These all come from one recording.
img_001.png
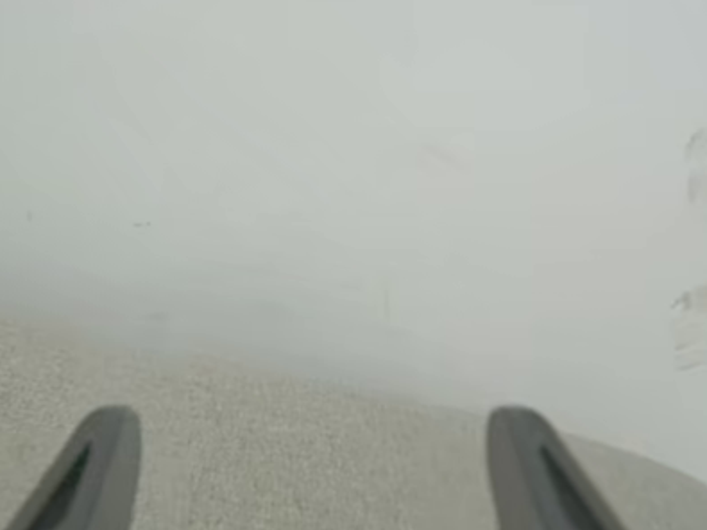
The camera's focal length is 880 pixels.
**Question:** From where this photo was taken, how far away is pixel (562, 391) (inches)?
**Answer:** 23.7 inches

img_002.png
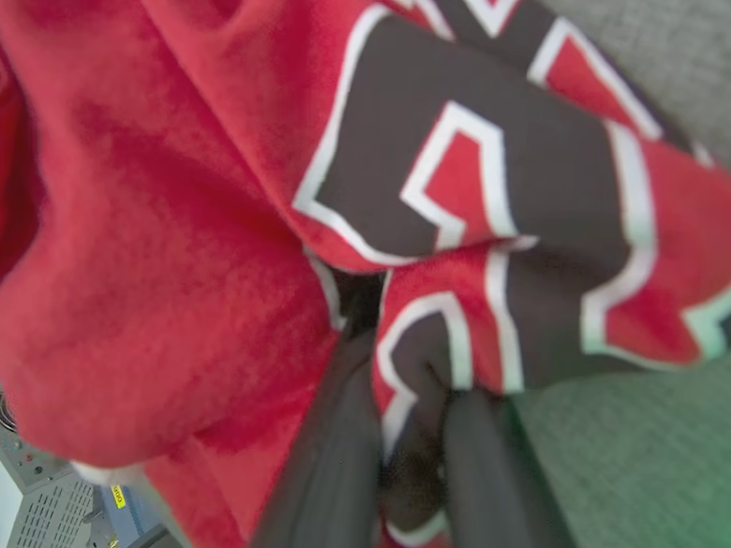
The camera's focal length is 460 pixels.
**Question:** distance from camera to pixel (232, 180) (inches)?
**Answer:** 3.4 inches

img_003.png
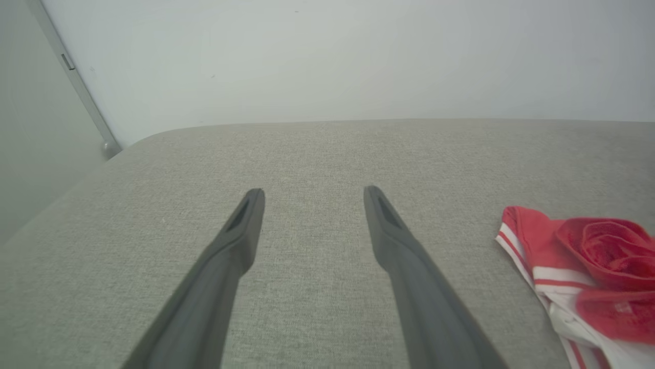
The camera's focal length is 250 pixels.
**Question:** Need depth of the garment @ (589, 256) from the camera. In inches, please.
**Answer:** 6.0 inches

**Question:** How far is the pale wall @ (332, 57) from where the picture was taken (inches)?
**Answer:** 21.3 inches

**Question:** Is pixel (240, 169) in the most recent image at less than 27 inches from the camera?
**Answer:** yes

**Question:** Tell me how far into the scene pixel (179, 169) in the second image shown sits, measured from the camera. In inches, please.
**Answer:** 3.4 inches

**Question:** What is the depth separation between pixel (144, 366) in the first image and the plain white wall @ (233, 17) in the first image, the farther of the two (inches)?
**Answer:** 4.5 inches

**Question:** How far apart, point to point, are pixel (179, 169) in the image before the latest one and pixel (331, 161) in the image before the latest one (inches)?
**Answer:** 1.2 inches

